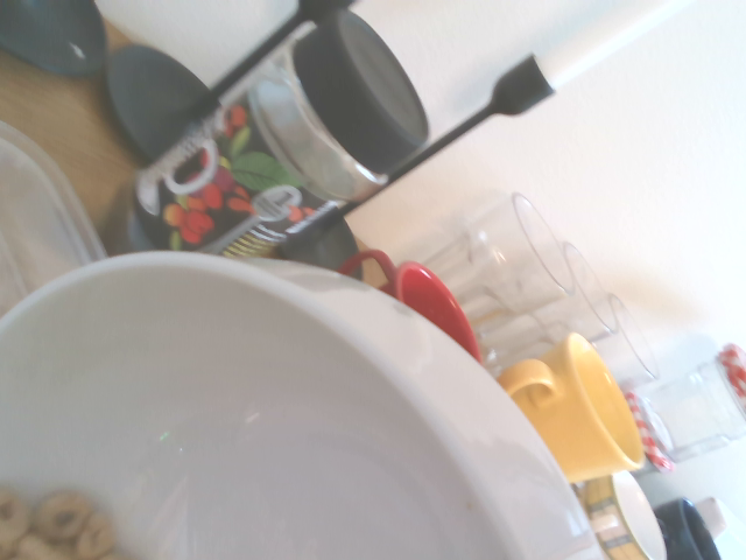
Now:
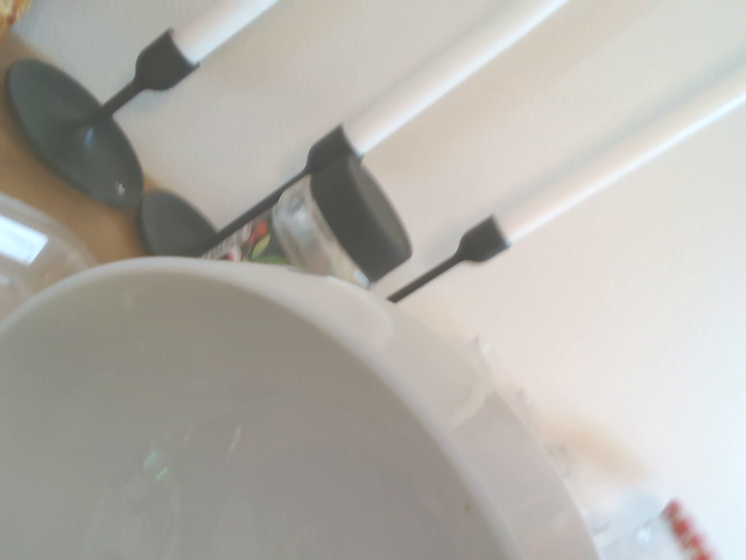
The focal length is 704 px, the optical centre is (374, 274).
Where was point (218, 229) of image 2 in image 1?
[207, 86]
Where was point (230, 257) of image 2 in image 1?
[206, 157]
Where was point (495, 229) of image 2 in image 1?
[536, 70]
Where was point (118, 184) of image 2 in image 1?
[74, 47]
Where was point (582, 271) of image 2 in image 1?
[640, 105]
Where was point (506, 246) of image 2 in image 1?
[549, 93]
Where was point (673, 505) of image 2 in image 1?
[728, 352]
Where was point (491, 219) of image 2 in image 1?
[530, 59]
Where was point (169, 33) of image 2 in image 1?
out of view
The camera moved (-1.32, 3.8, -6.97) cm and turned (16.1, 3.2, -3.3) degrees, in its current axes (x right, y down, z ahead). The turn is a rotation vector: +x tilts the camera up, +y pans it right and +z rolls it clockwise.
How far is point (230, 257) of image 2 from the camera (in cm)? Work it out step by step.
In image 1: (206, 157)
Lens distortion: small
Without the rotation = (206, 157) rotated by (-16.1, -3.2, 3.3) degrees = (167, 345)
Parallax in y = 345 - 257 = 88 px
Pixels from centre = 345 - 274 = 71 px
Depth = (focal length * move down - pixels from centre * move ahead) / parallax = (704 * 3.8 - 71 * (-6.97)) / 88 = (2675.2 - (-494.87)) / 88 = 3170.07 / 88 = 36.0 cm
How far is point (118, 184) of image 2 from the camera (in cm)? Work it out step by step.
In image 1: (74, 47)
Lens distortion: small
Without the rotation = (74, 47) rotated by (-16.1, -3.2, 3.3) degrees = (51, 232)
Parallax in x = 51 - 118 = -67 px
Pixels from centre = 51 - 374 = -323 px
Depth = (focal length * move right - pixels from centre * move ahead) / parallax = (704 * (-1.32) - (-323) * (-6.97)) / (-67) = (-929.28 - 2251.31) / (-67) = -3180.59 / (-67) = 47.5 cm
